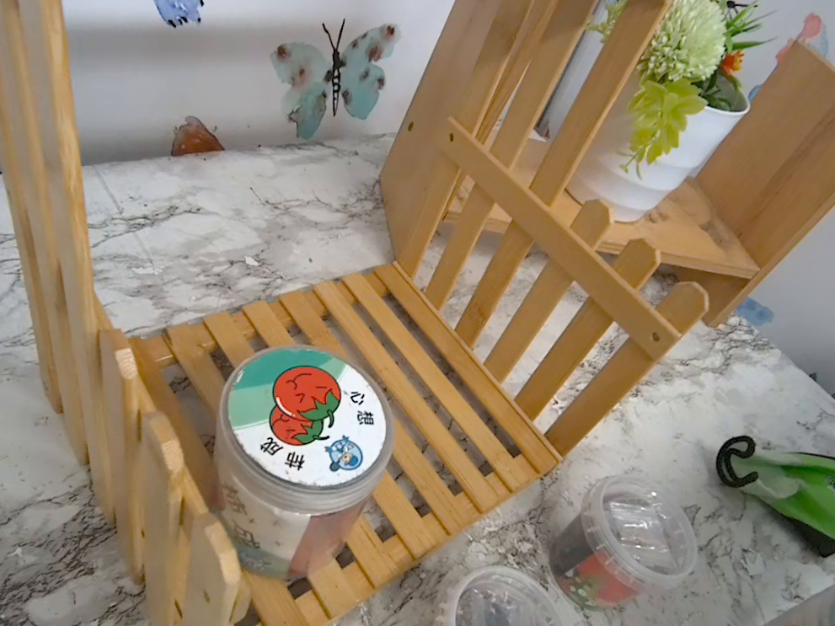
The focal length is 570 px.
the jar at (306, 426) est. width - 75 mm
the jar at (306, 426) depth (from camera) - 260 mm
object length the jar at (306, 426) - 111 mm
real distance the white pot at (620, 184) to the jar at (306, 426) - 384 mm
